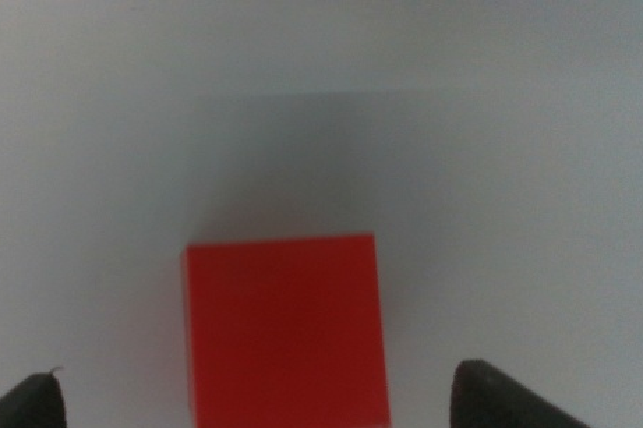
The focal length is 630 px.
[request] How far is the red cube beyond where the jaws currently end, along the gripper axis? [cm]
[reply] 4.5
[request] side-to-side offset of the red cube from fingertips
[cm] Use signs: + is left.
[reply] -0.8
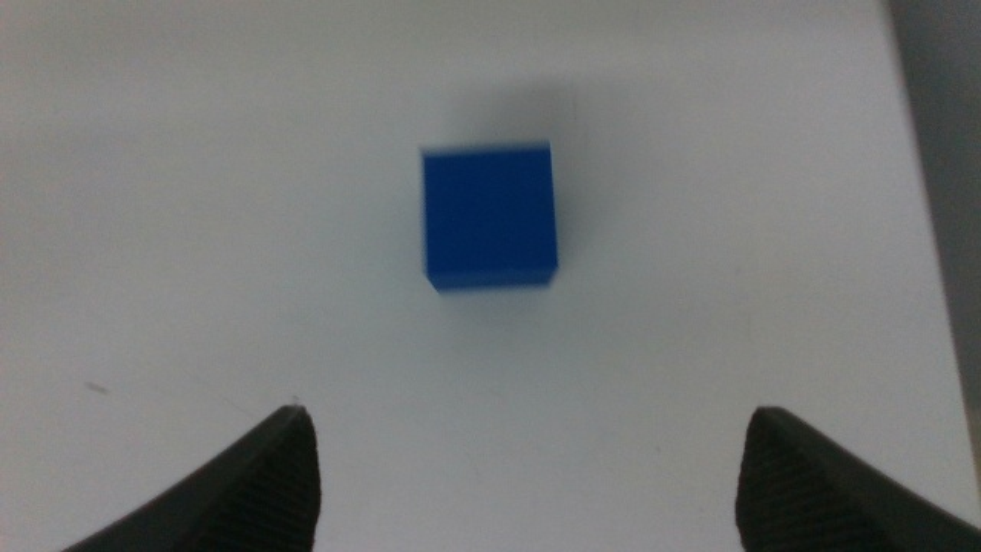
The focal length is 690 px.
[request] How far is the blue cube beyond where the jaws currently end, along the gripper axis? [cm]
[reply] 13.7
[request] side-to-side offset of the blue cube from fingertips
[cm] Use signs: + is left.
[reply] 0.8
